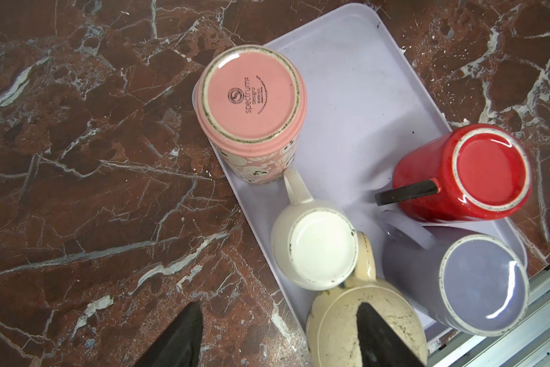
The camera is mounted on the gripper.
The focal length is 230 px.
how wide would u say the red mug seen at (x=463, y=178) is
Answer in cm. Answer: 7.7
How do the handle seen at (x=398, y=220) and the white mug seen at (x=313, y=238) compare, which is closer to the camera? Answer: white mug
